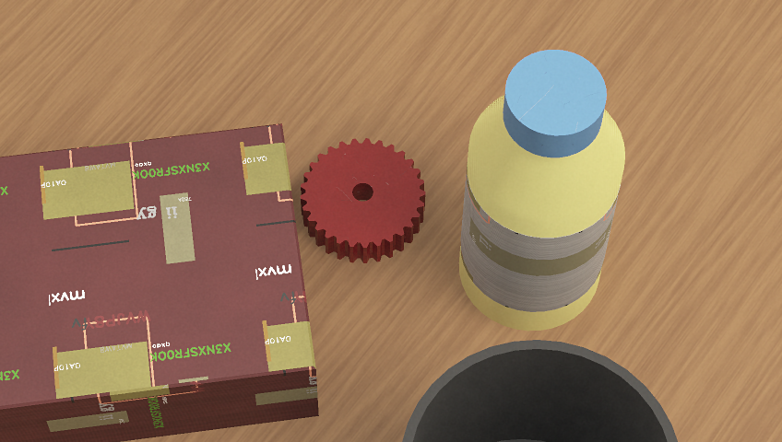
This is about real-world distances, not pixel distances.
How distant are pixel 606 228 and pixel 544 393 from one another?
0.057 m

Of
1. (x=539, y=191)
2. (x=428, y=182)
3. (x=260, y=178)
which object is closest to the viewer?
(x=539, y=191)

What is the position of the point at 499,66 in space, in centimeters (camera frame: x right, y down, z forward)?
(4.0, -5.6, 73.8)

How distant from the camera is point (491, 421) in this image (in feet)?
2.124

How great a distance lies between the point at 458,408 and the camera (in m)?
0.623

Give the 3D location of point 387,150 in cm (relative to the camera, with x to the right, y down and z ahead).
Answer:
(-0.1, -2.5, 70.7)

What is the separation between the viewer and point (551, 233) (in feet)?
2.052

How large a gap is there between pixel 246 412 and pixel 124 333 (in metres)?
0.049

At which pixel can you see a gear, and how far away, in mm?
(355, 217), 695 mm

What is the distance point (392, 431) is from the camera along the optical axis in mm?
670

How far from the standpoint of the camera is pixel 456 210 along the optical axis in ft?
2.329

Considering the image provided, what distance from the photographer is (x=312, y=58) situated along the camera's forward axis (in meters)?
0.739

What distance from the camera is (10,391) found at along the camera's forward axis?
2.075ft

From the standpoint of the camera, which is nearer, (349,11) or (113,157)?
(113,157)

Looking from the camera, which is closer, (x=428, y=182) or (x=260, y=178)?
(x=260, y=178)

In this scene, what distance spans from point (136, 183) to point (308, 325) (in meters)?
0.077

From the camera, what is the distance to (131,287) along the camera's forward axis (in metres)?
0.650

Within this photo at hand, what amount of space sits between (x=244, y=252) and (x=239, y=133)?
0.045 metres
